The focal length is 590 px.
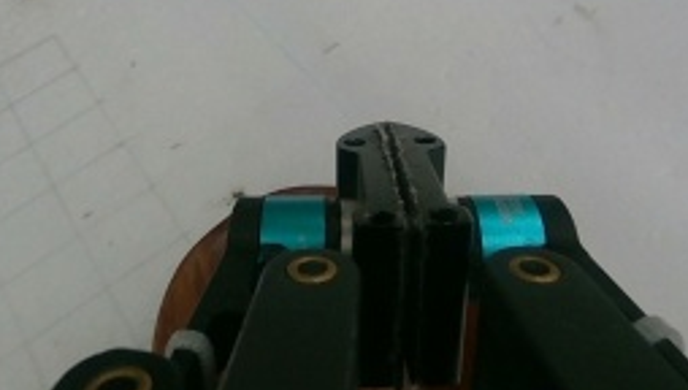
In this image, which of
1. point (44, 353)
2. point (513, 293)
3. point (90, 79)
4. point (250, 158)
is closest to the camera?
point (513, 293)

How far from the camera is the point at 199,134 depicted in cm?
17.4

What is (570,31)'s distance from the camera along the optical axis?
17.8 cm

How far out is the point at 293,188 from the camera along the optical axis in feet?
0.528

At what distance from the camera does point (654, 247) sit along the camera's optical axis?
0.476 ft

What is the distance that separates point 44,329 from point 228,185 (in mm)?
59

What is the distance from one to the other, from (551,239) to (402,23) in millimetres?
128

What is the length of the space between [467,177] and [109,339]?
0.330 feet

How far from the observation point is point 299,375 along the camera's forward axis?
0.173 feet

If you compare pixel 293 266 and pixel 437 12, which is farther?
pixel 437 12

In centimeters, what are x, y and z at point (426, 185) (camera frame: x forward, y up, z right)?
(7.7, 0.1, 1.1)

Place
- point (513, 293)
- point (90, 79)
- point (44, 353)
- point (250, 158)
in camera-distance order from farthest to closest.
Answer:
point (90, 79) → point (250, 158) → point (44, 353) → point (513, 293)

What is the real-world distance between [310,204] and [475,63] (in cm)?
11.6

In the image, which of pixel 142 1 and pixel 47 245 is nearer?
pixel 47 245

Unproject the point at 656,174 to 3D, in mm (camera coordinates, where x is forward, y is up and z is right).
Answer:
(154, 5, 81)

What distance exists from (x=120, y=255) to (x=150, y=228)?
0.010 m

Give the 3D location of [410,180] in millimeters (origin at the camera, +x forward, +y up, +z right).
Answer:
(78, 2, 9)

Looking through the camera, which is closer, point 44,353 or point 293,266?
point 293,266

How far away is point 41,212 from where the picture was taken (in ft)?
0.546

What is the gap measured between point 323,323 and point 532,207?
34 millimetres

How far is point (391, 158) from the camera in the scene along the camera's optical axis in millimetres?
85

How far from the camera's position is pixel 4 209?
0.551 ft

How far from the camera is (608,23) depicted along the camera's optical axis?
178mm
